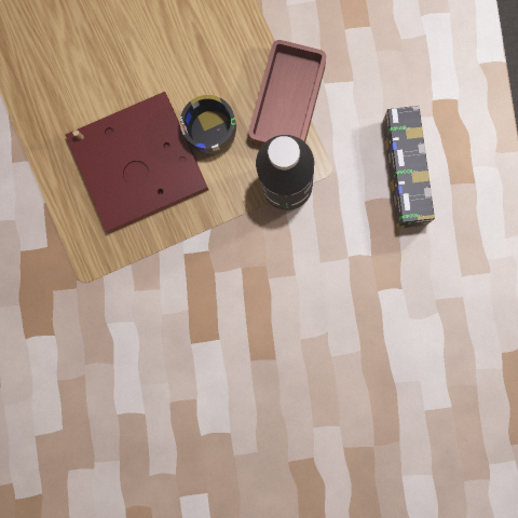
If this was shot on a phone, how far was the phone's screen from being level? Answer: 7°
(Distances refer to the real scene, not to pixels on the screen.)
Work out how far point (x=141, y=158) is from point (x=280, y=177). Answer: 8 in
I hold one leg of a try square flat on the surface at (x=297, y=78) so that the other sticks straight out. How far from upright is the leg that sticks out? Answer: 0°
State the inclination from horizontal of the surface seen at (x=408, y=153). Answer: 0°
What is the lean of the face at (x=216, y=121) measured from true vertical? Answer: 90°
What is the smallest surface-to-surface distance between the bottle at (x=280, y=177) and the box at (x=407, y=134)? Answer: 4 in
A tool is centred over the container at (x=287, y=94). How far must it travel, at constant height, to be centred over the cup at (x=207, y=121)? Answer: 4 in
